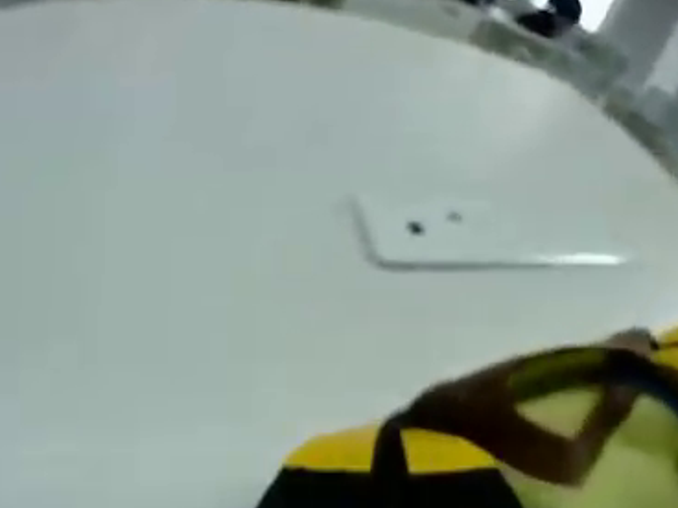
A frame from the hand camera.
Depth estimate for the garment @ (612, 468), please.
Around 128 mm.
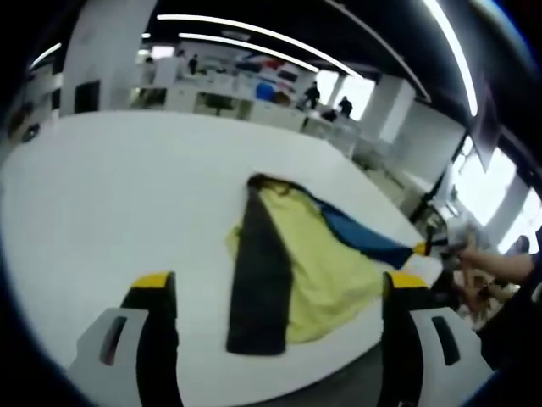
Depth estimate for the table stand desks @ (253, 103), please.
Around 2160 mm.
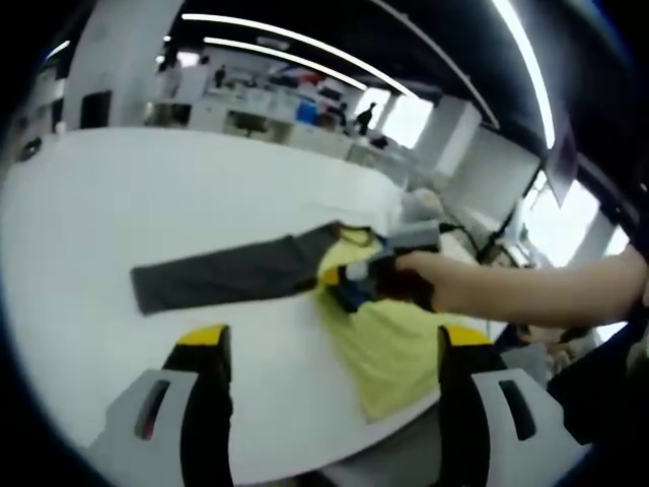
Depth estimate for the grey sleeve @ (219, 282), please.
Around 295 mm.
